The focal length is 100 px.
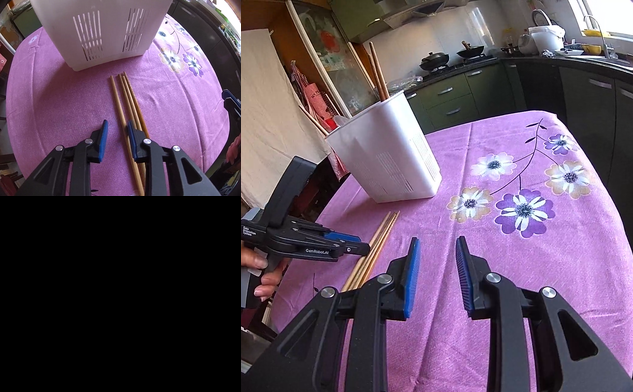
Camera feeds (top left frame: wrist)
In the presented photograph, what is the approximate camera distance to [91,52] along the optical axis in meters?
0.112

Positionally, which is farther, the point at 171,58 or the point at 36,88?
the point at 171,58

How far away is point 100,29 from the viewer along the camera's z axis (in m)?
0.082

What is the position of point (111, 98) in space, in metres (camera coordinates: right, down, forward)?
(-0.013, 0.001, 0.137)

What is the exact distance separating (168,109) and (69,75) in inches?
6.68

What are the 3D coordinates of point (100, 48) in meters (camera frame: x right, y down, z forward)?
(-0.025, -0.064, 0.111)

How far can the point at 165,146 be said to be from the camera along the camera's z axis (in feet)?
0.414

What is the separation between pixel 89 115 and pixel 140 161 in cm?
9.1

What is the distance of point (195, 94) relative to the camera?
155 mm

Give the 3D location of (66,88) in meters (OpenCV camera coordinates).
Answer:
(-0.085, -0.015, 0.135)

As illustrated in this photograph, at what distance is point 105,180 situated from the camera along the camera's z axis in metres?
0.105

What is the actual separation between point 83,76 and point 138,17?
0.114 m

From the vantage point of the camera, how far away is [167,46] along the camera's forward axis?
179mm

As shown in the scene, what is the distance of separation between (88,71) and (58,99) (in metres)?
0.064

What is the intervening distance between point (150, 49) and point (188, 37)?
190mm

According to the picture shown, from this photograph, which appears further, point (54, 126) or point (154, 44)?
point (154, 44)

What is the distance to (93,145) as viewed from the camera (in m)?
0.076

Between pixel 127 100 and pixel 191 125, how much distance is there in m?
0.130

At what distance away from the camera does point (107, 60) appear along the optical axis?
14.5 centimetres

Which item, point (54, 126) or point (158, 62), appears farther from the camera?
point (158, 62)

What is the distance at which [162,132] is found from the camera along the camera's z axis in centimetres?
13.1

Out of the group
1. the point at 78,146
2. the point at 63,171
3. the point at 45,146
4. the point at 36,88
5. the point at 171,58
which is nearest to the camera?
the point at 63,171

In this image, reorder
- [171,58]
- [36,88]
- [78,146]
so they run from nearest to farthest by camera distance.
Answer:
[78,146] < [36,88] < [171,58]
